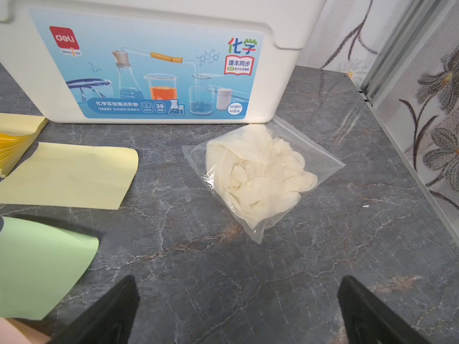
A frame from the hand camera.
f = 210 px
Q1. Right or left: which way to slide the gripper toward the green page located at <14, 280>?
A1. left

Q2. 80 mm forward along the gripper axis — would that still leave it short of the green page located at <14, 280>? Yes or no?
A2. no

